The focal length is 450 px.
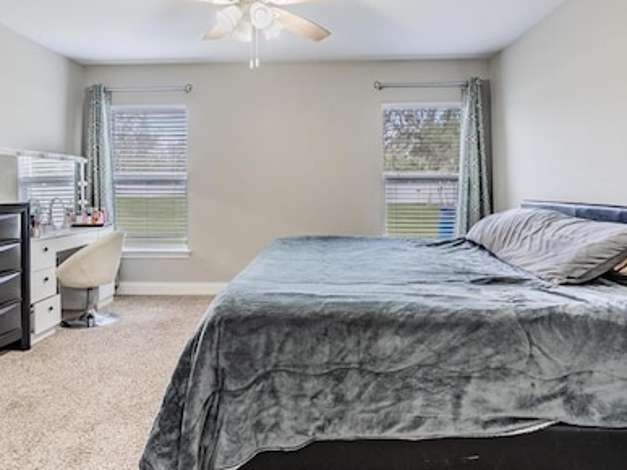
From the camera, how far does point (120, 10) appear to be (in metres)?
3.19

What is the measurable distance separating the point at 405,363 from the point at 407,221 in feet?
10.9

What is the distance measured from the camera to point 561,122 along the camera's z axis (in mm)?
3252

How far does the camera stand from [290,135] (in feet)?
15.2

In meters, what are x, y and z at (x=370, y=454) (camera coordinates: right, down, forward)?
(0.19, 0.72, 1.58)

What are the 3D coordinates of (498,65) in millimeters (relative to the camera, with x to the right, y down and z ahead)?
(1816, -1675, 4323)

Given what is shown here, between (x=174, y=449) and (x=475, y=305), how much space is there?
1.10 m

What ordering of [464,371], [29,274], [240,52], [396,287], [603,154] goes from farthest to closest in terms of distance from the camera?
[240,52] > [29,274] > [603,154] > [396,287] > [464,371]

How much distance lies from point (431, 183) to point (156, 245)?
3.00 metres

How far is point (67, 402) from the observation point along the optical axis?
8.18ft

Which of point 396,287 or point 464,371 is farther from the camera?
point 396,287

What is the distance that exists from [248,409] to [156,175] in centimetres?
379

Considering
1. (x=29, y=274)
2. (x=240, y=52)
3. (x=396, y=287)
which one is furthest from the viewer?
(x=240, y=52)

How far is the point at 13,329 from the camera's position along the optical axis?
3185 millimetres

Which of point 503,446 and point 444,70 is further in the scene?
point 444,70

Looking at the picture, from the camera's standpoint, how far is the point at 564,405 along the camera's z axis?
4.99 ft

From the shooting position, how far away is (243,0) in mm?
2407

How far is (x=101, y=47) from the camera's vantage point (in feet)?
13.5

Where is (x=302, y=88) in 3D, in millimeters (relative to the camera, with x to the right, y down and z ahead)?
(-117, -1536, 4571)

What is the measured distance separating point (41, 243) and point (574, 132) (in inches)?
159

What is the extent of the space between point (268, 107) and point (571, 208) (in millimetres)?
2954

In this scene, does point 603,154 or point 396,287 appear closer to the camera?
point 396,287

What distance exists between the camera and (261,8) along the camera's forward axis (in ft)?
7.58
